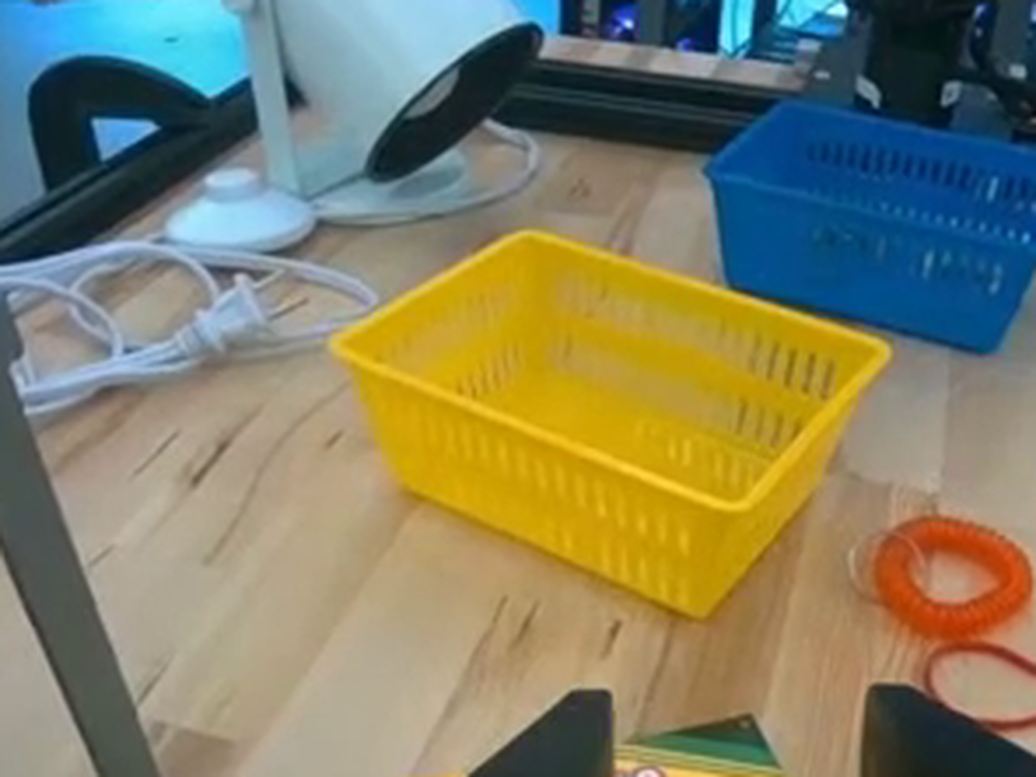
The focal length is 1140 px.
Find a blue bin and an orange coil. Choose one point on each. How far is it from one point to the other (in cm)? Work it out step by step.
Blue bin: pixel (894, 225), depth: about 46.7 cm
Orange coil: pixel (932, 533), depth: about 38.7 cm
Difference in the image plane: about 12.8 cm
Depth difference = 46.7 - 38.7 = 8.0 cm
Straight-line distance = sqrt(difference in the image plane^2 + depth difference^2) = sqrt(12.8^2 + 8.0^2) = 15.1 cm
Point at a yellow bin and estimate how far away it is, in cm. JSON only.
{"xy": [607, 404], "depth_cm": 44.0}
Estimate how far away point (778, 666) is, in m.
0.340
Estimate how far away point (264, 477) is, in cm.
40.0
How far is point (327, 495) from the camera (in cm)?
39.3
